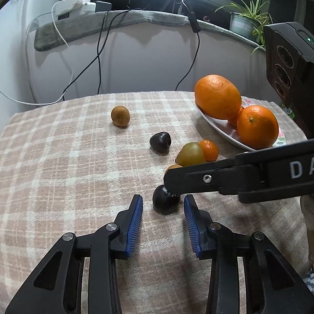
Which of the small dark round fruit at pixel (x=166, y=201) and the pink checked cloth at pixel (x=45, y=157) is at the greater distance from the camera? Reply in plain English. Of the pair the small dark round fruit at pixel (x=166, y=201) and the pink checked cloth at pixel (x=45, y=157), the one farther out is the pink checked cloth.
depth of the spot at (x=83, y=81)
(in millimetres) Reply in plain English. In camera coordinates, the spot at (x=83, y=81) has a depth of 364 mm.
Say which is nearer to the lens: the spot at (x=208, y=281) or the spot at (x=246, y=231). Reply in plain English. Of the spot at (x=208, y=281) and the spot at (x=246, y=231), the lower depth value goes to the spot at (x=208, y=281).
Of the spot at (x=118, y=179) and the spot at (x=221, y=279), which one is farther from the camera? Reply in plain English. Of the spot at (x=221, y=279) and the spot at (x=118, y=179), the camera is farther from the spot at (x=118, y=179).
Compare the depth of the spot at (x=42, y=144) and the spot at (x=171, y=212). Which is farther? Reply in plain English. Measured from the camera, the farther of the spot at (x=42, y=144) and the spot at (x=171, y=212) is the spot at (x=42, y=144).
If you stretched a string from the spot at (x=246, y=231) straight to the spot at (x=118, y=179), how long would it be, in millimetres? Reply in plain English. Straight-line distance, the spot at (x=246, y=231) to the spot at (x=118, y=179): 146 mm.
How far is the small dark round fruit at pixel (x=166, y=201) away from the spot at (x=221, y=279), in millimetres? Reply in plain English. The distance separating the small dark round fruit at pixel (x=166, y=201) and the spot at (x=221, y=279) is roughly 87 mm.
